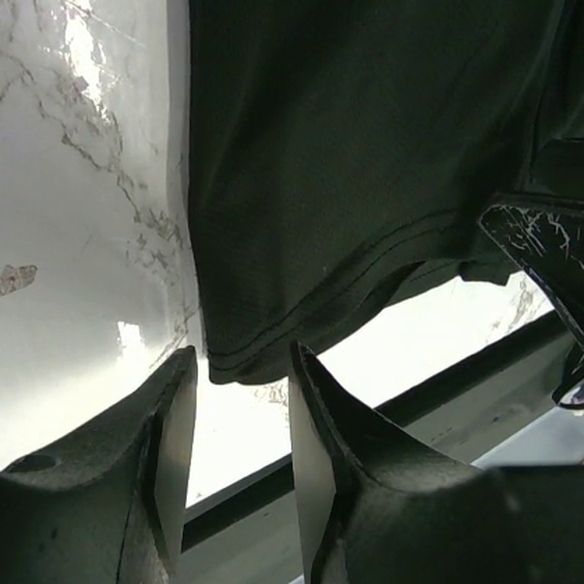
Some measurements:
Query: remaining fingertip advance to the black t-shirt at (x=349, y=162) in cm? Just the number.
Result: 4.2
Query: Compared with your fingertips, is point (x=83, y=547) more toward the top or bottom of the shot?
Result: bottom
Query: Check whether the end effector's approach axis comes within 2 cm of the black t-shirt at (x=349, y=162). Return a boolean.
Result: false
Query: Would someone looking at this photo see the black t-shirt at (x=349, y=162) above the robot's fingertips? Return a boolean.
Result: true
